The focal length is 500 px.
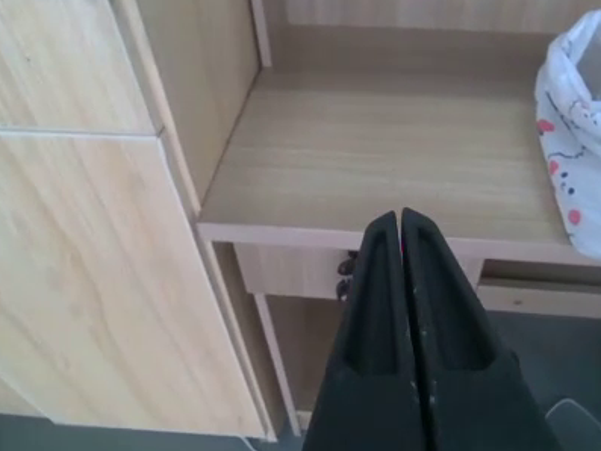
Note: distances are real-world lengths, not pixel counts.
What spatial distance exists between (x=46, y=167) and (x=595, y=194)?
1.680 feet

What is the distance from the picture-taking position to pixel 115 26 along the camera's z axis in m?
0.39

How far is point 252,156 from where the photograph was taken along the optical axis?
0.58 meters

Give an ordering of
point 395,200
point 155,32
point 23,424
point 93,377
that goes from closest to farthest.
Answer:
point 155,32 → point 395,200 → point 93,377 → point 23,424

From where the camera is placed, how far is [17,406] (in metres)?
0.89

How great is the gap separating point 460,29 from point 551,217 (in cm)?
36.6

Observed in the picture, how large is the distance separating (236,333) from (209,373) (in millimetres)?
99

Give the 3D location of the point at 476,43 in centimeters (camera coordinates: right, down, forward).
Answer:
(25.4, -26.0, 71.4)

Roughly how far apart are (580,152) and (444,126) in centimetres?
16.4

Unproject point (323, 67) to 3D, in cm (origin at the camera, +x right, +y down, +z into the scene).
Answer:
(3.4, -21.1, 69.1)

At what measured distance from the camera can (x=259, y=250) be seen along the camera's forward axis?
548mm

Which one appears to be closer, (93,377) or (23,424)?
(93,377)

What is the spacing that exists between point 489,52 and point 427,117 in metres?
0.18

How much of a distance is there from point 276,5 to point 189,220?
0.36m

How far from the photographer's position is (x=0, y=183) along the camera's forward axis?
0.52 m

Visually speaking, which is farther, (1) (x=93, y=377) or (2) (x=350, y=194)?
(1) (x=93, y=377)

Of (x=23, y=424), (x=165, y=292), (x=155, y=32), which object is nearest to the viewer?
(x=155, y=32)

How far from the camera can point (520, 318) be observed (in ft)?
3.51

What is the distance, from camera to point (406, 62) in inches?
27.07

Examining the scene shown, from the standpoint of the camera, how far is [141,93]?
42.6 cm

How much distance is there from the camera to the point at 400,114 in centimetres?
61.5

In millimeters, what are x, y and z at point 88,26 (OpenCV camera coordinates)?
(-153, -145, 394)

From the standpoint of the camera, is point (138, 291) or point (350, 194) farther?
point (138, 291)
